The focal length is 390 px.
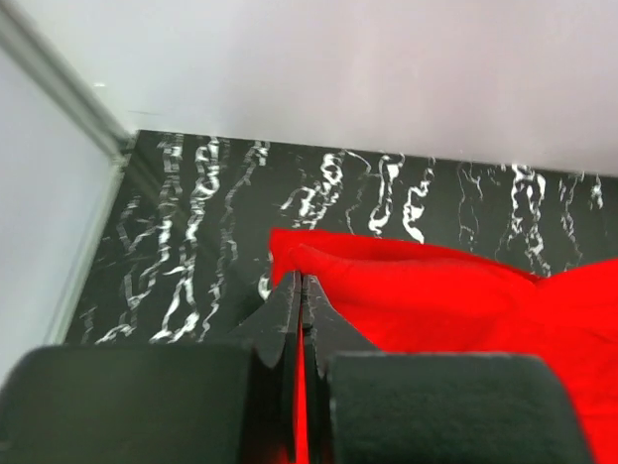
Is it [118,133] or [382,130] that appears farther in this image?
[118,133]

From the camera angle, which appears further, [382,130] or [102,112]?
[102,112]

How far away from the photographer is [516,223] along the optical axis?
1.466 feet

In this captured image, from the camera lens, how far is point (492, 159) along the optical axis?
0.473 metres

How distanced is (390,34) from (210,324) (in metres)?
0.336

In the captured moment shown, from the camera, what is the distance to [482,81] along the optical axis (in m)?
0.359

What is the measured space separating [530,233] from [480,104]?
163mm

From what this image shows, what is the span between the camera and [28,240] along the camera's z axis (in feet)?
1.392

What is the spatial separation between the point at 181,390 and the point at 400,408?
0.019 meters

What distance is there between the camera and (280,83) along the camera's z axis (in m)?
0.402

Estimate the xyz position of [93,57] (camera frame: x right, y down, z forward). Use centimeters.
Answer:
(-22.6, -18.4, 40.2)

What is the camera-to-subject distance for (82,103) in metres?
0.456

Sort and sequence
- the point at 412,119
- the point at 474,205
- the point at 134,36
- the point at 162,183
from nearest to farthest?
1. the point at 134,36
2. the point at 412,119
3. the point at 474,205
4. the point at 162,183

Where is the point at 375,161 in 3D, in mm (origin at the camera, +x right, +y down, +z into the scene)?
(84, -89, 488)

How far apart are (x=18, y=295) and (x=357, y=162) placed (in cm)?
41.9

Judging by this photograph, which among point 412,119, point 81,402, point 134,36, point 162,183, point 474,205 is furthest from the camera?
point 162,183

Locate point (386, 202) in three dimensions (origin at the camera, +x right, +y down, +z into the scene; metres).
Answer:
(0.093, -0.035, 0.466)

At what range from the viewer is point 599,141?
1.353ft

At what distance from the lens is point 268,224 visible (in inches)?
18.27

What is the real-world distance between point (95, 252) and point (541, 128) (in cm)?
52.3

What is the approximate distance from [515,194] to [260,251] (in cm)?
31.1

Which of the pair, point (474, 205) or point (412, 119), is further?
point (474, 205)

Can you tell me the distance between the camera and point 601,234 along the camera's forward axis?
43.6 cm
